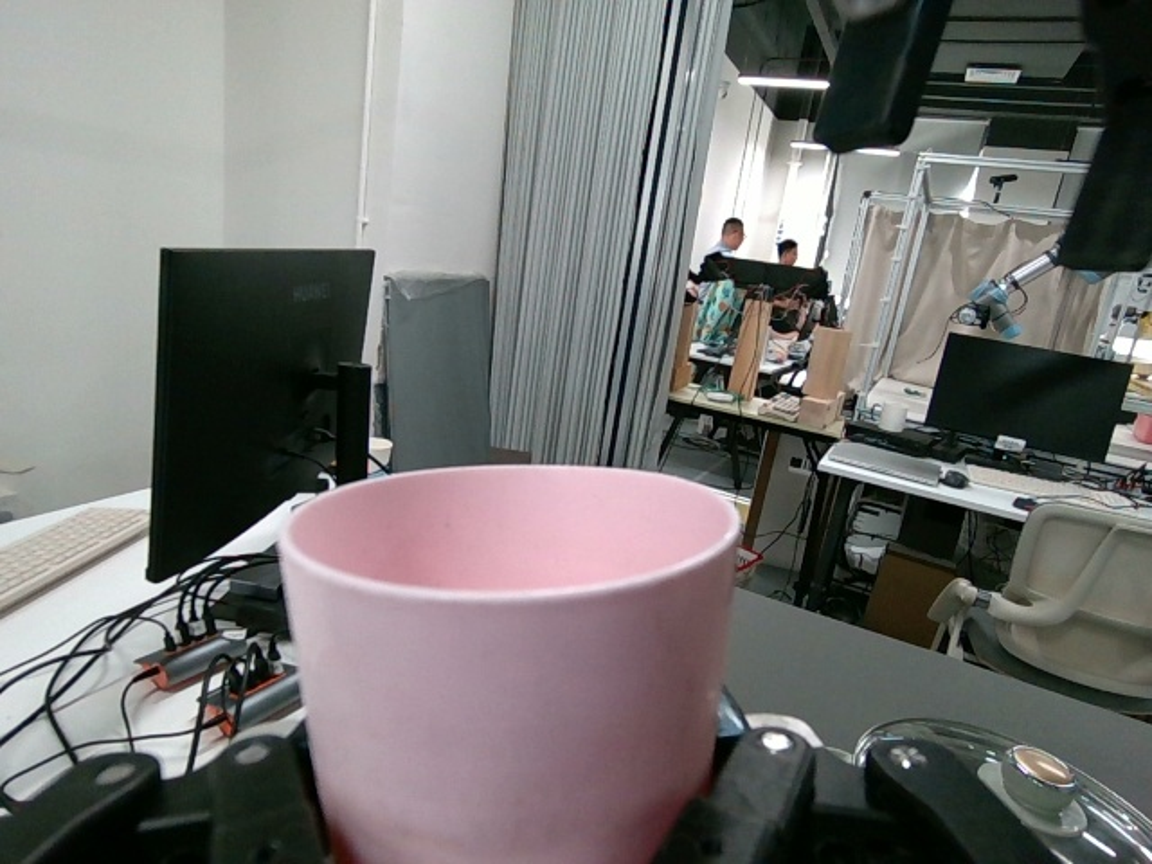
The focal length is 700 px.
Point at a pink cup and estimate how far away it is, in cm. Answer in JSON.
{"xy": [510, 629], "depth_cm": 7.9}
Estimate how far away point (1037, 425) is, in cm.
227.5
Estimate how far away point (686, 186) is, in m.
2.226
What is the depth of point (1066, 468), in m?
2.248
